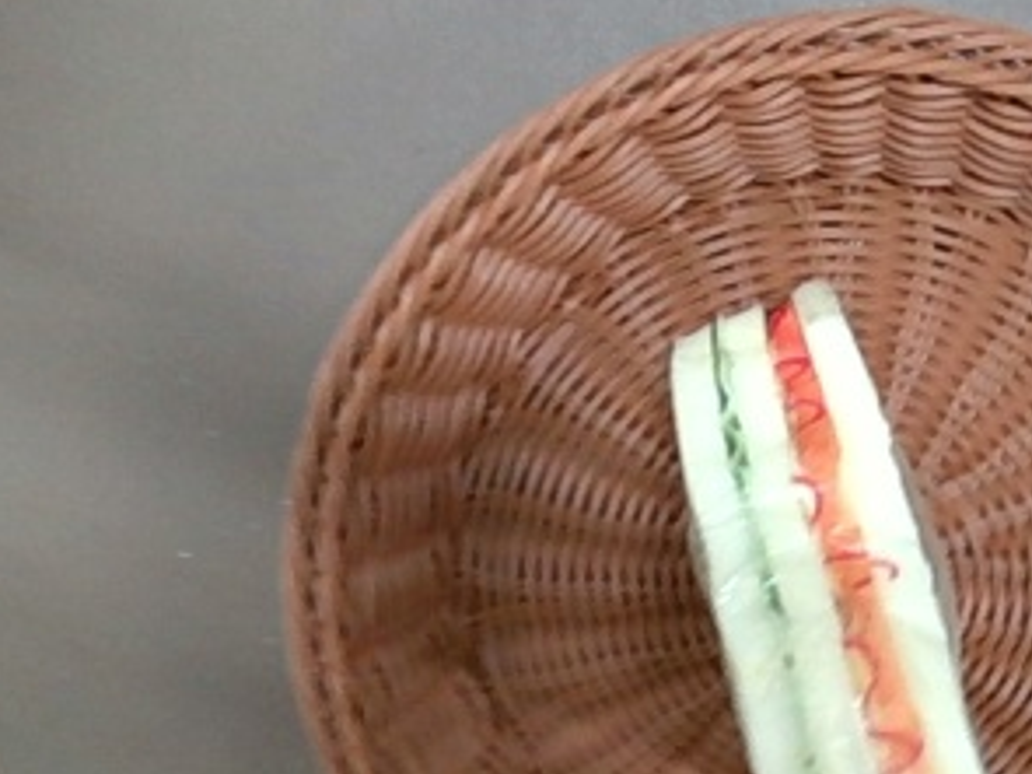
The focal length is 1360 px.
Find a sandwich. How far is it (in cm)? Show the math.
Position in the image: (820, 614)
Edge pixels: (719, 632), (939, 576)
Size in the image = √((939 - 719)² + (632 - 576)²) = 227 px
Actual size ≈ 5.1 cm
Depth = focal length · actual size / size in the image = 1360 · 5.1 / 227 = 30.6 cm
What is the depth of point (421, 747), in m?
0.382
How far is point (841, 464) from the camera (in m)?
0.321
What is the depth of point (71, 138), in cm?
38.4
